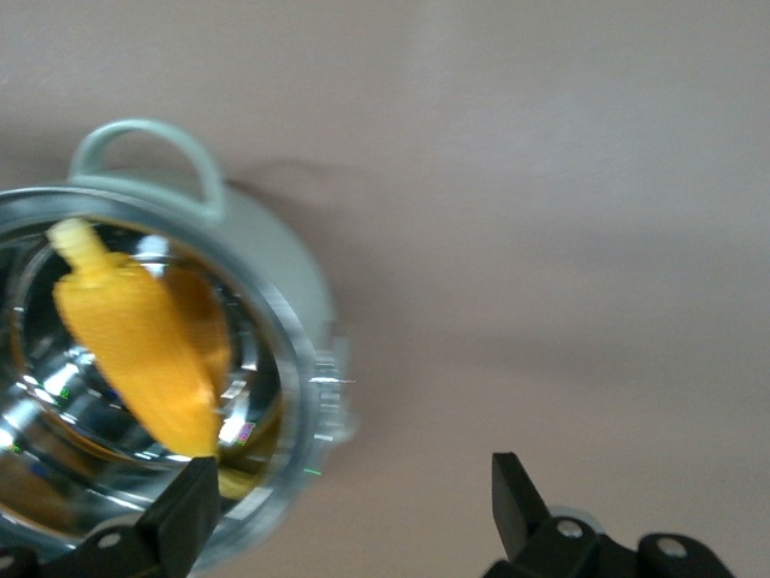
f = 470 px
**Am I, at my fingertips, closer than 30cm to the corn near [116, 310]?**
yes

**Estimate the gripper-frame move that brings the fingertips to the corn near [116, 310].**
14.4cm left, then 3.7cm up, then 10.8cm forward

